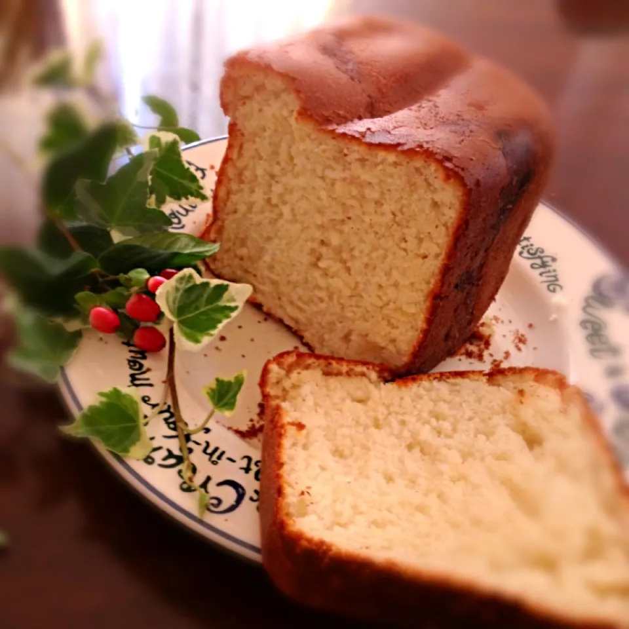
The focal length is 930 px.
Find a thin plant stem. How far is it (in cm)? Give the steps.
Position in the image: (177, 413)
Endpoints: (171, 327), (190, 486)
Apparent size = √((190 − 171)² + (486 − 327)²) = 160 px
Real size ≈ 6.2 cm
Depth = focal length × real size ÷ apparent size = 930 × 6.2 ÷ 160 = 36.0 cm
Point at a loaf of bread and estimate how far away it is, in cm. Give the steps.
Position in the image: (375, 187)
Endpoints: (362, 17), (396, 371)
Apparent size = √((396 − 362)² + (371 − 17)²) = 356 px
Real size ≈ 15.7 cm
Depth = focal length × real size ÷ apparent size = 930 × 15.7 ÷ 356 = 41.0 cm
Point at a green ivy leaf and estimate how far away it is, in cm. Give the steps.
Position in the image: (156, 253)
Endpoints: (99, 259), (217, 245)
Apparent size = √((217 − 99)² + (259 − 245)²) = 119 px
Real size ≈ 4.8 cm
Depth = focal length × real size ÷ apparent size = 930 × 4.8 ÷ 119 = 37.5 cm
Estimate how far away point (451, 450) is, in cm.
35.8
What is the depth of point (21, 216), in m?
0.26
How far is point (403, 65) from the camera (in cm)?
42.1
